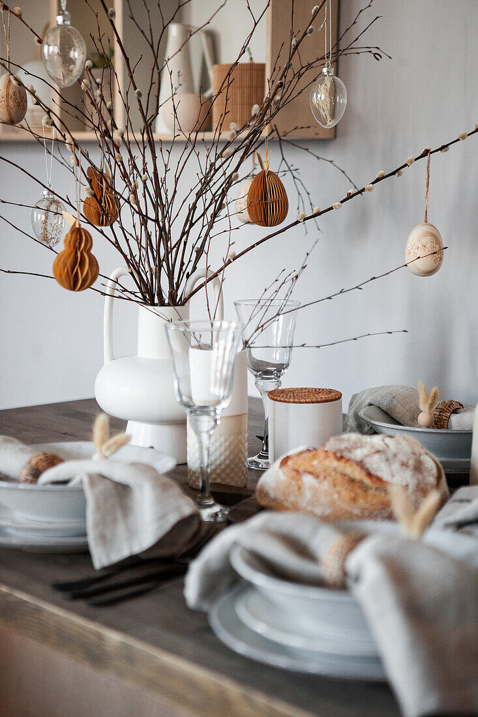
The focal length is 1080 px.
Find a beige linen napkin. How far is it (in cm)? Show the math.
Location: (130, 510)
Endpoints: (45, 471), (192, 538)
Size in the image = sqrt((192 - 45)^2 + (538 - 471)^2) = 162 px
Actual size: about 15.1 cm
Distance = focal length * actual size / size in the image = 1080 * 15.1 / 162 = 100.7 cm
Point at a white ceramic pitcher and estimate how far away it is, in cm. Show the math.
Location: (147, 374)
Endpoints: (128, 270), (145, 444)
Size in the image = sqrt((145 - 128)^2 + (444 - 270)^2) = 175 px
Actual size: about 22.2 cm
Distance = focal length * actual size / size in the image = 1080 * 22.2 / 175 = 137.0 cm
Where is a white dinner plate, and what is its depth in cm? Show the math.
Location: (285, 653)
Endpoints: (209, 618), (383, 680)
Size in the image = sqrt((383 - 209)^2 + (680 - 618)^2) = 185 px
Actual size: about 14.3 cm
Distance = focal length * actual size / size in the image = 1080 * 14.3 / 185 = 83.5 cm
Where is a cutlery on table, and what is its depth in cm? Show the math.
Location: (132, 565)
Endpoints: (63, 595), (215, 533)
Size in the image = sqrt((215 - 63)^2 + (595 - 533)^2) = 164 px
Actual size: about 15.1 cm
Distance = focal length * actual size / size in the image = 1080 * 15.1 / 164 = 99.4 cm
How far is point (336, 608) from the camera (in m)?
0.831
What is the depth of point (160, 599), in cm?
95.9
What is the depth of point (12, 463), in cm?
112.3
